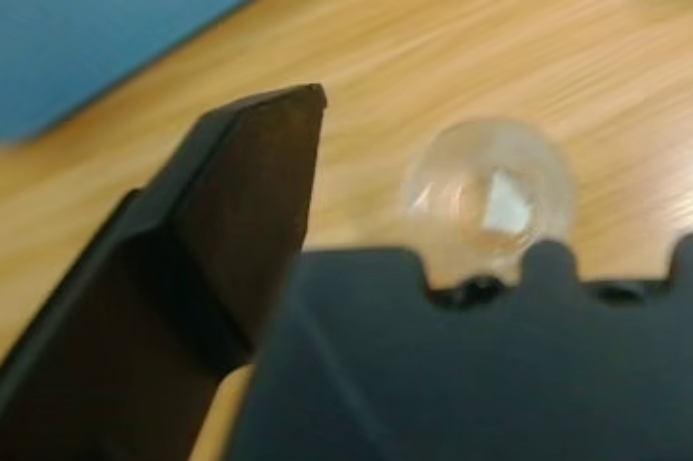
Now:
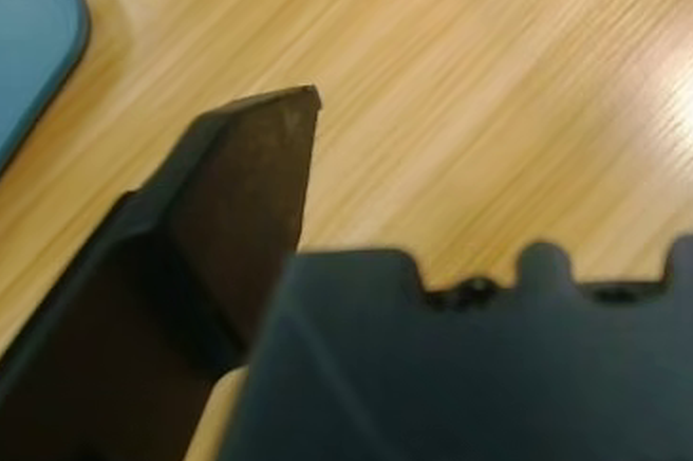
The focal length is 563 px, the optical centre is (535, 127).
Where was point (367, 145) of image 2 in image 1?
[496, 111]
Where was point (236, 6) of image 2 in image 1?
out of view
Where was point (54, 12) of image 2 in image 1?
out of view
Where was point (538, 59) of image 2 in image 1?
[649, 97]
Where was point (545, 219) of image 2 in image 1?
[611, 220]
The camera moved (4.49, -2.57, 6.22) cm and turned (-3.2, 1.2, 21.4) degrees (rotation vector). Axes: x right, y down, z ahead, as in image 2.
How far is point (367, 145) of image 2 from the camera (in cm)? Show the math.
Match in image 1: (496, 111)
Lens distortion: small
Corrected for the turn = (496, 111) rotated by (3.2, -1.2, -21.4) degrees = (475, 98)
Shift in x = 475 − 367 = 108 px
Pixels from centre = 475 − 535 = -60 px
Depth = (focal length × move right − pixels from centre × move ahead) ÷ shift = (563 × 4.49 − (-60) × 6.22) ÷ 108 = (2527.87 − (-373.2)) ÷ 108 = 2901.07 ÷ 108 = 26.9 cm
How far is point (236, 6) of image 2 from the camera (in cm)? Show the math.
Match in image 1: out of view, so can't triangulate
Depth ≈ 27.7 cm
